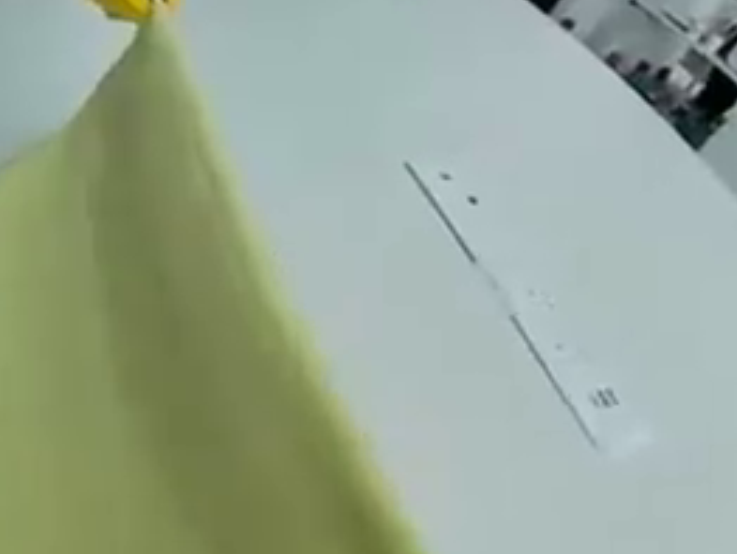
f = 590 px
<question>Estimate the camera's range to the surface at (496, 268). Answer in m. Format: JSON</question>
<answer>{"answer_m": 0.436}</answer>
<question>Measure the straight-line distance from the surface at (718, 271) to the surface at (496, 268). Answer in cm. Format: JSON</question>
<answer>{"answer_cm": 33.4}</answer>
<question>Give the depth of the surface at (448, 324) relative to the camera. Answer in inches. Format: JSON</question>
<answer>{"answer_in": 14.9}</answer>
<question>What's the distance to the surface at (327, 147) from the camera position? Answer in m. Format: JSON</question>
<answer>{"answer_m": 0.481}</answer>
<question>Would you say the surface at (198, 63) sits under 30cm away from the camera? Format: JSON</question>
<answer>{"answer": false}</answer>
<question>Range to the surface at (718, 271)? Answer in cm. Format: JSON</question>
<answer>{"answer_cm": 59.4}</answer>
